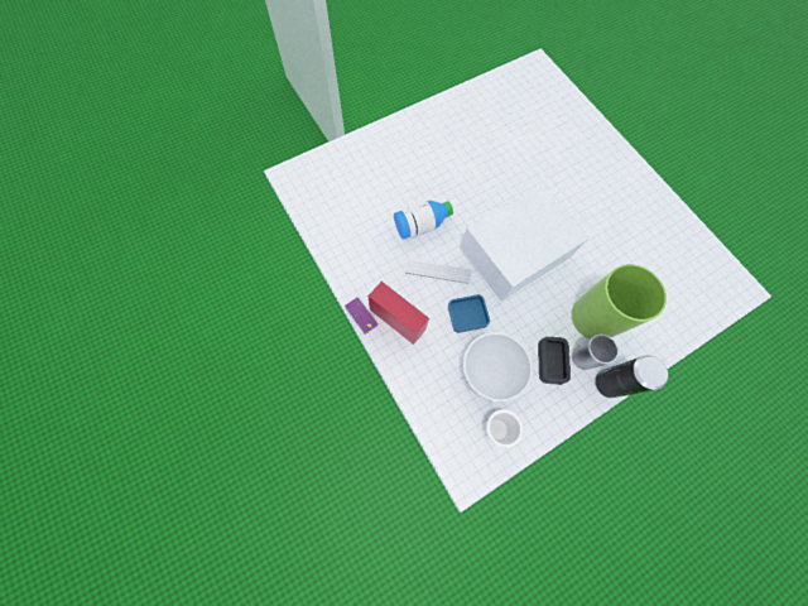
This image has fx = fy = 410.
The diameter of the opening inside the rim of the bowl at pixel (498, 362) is 11.1 centimetres.
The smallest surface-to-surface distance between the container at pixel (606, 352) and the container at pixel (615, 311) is 1.2 centimetres.
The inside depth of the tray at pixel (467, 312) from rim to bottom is 1.4 centimetres.
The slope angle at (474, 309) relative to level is 0°.
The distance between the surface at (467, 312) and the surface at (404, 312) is 14.7 centimetres.
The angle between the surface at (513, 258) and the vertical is 90°.
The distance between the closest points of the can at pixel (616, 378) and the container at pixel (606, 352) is 1.0 centimetres.
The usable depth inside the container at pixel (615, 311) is 13.8 centimetres.
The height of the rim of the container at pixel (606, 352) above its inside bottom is 6.9 centimetres.
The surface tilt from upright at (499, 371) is 89°.
